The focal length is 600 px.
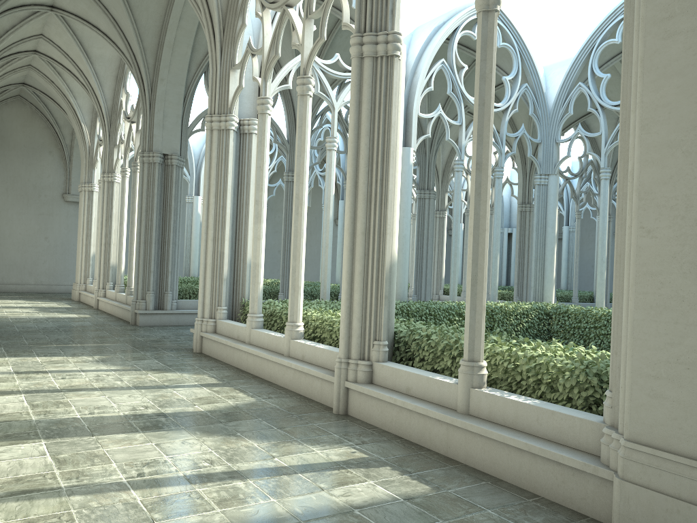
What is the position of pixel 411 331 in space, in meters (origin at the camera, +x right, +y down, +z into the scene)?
(0.69, 0.78, 6.65)

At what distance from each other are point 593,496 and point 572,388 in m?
1.16

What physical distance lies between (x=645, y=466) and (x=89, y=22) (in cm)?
1566

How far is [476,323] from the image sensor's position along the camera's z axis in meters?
5.17

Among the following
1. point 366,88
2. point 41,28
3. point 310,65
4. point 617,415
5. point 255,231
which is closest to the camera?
point 617,415

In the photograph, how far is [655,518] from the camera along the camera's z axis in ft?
11.3

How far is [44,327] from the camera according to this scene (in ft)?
42.4

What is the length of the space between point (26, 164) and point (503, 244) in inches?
909

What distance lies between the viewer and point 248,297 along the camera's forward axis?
10493 millimetres

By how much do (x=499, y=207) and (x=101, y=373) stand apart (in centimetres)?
955

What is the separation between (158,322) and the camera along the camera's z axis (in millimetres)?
14171

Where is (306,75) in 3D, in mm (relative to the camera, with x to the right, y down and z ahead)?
(-556, -2472, 8015)

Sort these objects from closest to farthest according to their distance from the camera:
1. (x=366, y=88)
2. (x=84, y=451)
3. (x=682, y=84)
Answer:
1. (x=682, y=84)
2. (x=84, y=451)
3. (x=366, y=88)

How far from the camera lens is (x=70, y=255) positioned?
2505 cm

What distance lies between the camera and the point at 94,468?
4.46m

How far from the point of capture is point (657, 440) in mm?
3520

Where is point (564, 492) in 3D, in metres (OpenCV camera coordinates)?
(1.47, 1.57, 4.12)

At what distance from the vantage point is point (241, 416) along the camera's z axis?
20.2 ft

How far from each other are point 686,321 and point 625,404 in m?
0.66

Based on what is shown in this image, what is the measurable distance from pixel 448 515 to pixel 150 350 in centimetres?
760

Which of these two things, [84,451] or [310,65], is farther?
[310,65]

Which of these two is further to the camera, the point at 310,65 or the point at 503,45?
the point at 503,45

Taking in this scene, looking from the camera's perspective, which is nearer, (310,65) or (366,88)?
(366,88)
